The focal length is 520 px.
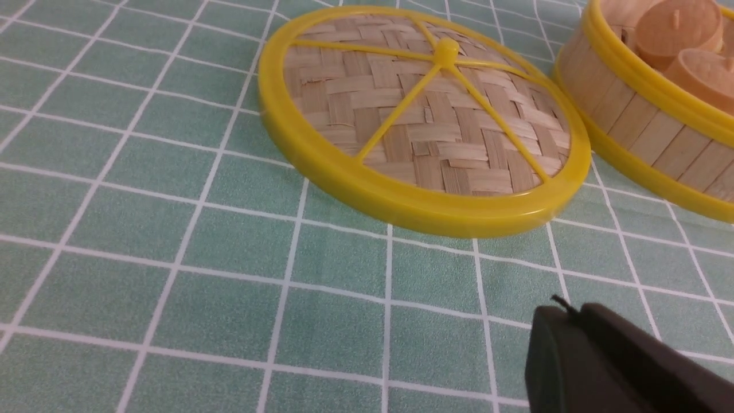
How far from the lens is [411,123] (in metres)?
0.286

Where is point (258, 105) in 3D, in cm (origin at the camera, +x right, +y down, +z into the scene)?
(-6.6, -6.4, 30.6)

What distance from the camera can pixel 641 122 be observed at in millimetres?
335

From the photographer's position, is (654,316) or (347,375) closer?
(347,375)

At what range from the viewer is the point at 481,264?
0.873 feet

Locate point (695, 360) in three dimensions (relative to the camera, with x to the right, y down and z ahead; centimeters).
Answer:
(16.3, 7.4, 26.0)

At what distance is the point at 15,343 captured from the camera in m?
0.184

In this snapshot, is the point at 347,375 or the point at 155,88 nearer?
the point at 347,375

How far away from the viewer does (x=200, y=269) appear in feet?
0.731

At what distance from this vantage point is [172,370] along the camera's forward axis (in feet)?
0.631

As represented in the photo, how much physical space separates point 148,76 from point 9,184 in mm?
102

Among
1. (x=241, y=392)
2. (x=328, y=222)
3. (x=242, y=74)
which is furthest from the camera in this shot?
(x=242, y=74)

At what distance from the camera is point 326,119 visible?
0.924 feet

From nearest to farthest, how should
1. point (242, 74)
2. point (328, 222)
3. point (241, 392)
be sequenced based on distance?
point (241, 392), point (328, 222), point (242, 74)

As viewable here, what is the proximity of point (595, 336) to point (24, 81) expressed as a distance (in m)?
0.298

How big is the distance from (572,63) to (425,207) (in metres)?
0.196

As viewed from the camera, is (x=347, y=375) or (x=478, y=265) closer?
(x=347, y=375)

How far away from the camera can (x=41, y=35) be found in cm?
30.0

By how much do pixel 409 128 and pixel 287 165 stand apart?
2.75 inches

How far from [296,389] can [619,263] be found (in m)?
0.198

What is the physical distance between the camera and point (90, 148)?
25.2 cm

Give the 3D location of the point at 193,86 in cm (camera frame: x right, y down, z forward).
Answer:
(-10.3, -7.4, 30.3)

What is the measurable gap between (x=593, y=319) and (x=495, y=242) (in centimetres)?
17.5
